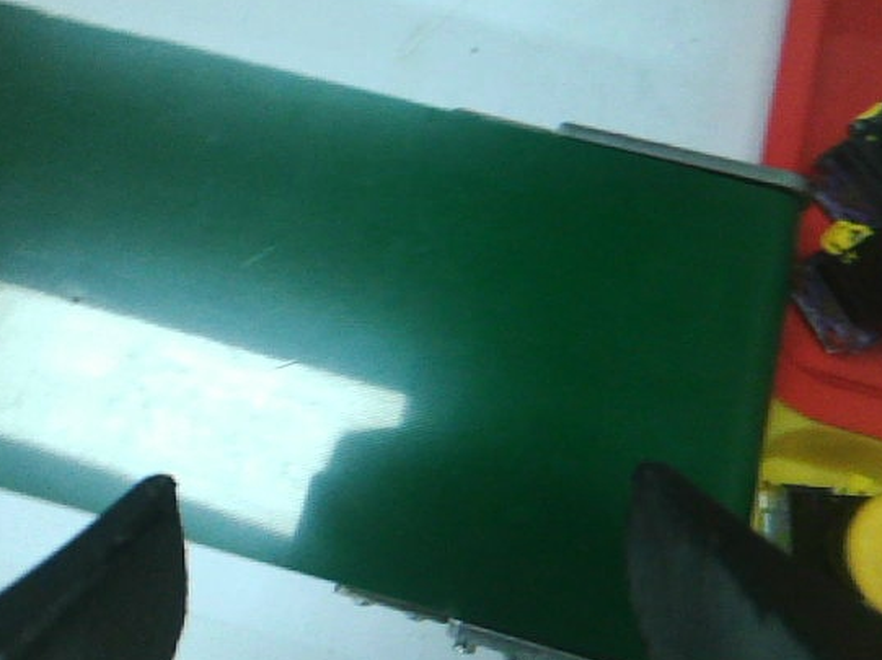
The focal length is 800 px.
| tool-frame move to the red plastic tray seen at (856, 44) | 18 centimeters to the right, 6 centimeters up and 25 centimeters forward |
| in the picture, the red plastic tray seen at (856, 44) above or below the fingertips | above |
